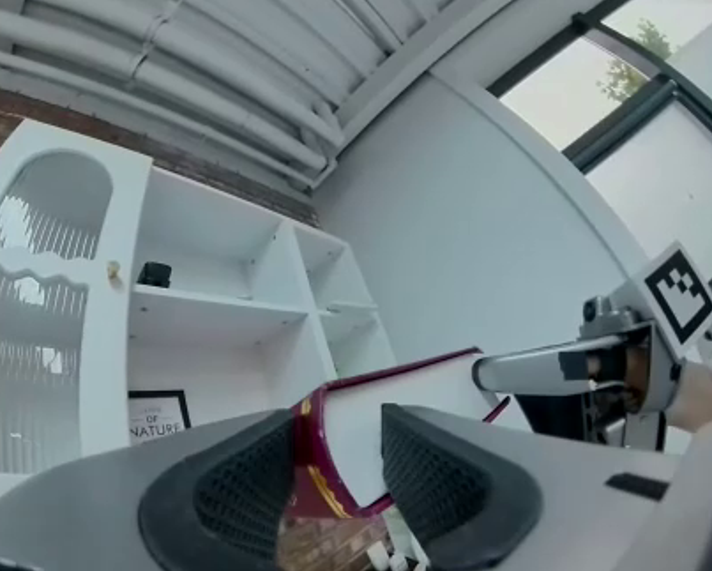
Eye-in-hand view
depth difference (the spot at x=465, y=347 farther than the spot at x=348, y=455): 0.870 m
the spot at x=99, y=211 compared to the spot at x=122, y=304, nearer: the spot at x=122, y=304
the spot at x=177, y=193 distance from viewpoint: 0.552 m
the spot at x=191, y=465 distance from viewpoint: 0.061 m
camera depth of the spot at x=108, y=432: 0.213 m
